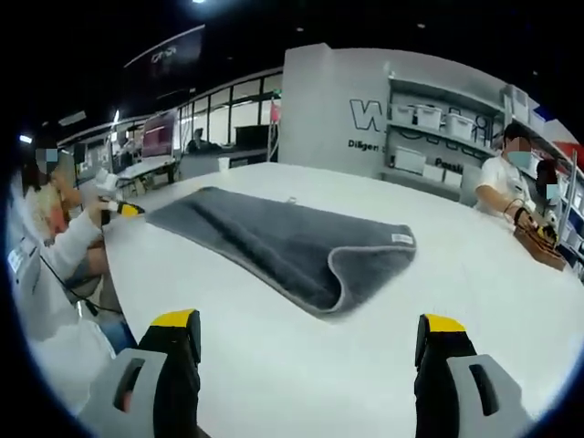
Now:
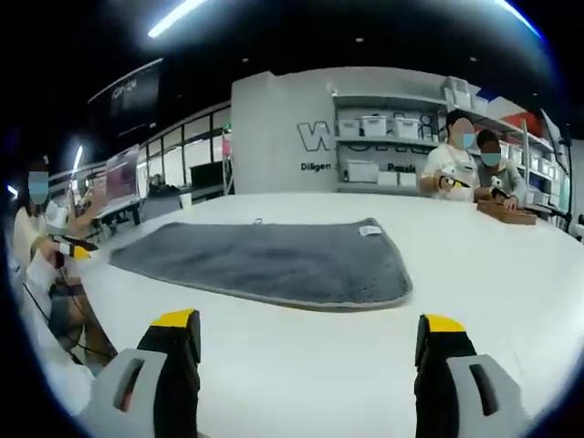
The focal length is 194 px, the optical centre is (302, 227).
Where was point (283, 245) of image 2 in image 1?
[311, 234]
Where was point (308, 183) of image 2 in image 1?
[353, 161]
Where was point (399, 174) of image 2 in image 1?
[445, 171]
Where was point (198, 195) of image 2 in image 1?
[240, 156]
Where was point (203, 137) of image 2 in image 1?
[252, 99]
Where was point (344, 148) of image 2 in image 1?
[395, 132]
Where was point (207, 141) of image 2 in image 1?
[256, 104]
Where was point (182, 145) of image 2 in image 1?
[229, 105]
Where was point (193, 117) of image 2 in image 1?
[243, 79]
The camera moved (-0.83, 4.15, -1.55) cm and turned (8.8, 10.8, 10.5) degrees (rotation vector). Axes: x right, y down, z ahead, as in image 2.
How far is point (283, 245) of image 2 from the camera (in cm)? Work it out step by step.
Same point in image 1: (311, 234)
Lens distortion: small
Without the rotation = (311, 234) rotated by (-8.8, -10.8, -10.5) degrees = (278, 266)
Shift in y = 266 - 245 = 21 px
Pixels from centre = 266 - 227 = 39 px
Depth = (focal length * move down - pixels from centre * move ahead) / shift = (194 * 4.15 - 39 * (-1.55)) / 21 = (805.1 - (-60.45)) / 21 = 865.55 / 21 = 41.2 cm
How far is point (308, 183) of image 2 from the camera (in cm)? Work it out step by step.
Same point in image 1: (353, 161)
Lens distortion: small
Without the rotation = (353, 161) rotated by (-8.8, -10.8, -10.5) degrees = (305, 190)
Shift in y = 190 - 183 = 7 px, too small to triangulate
Depth: about 291.6 cm
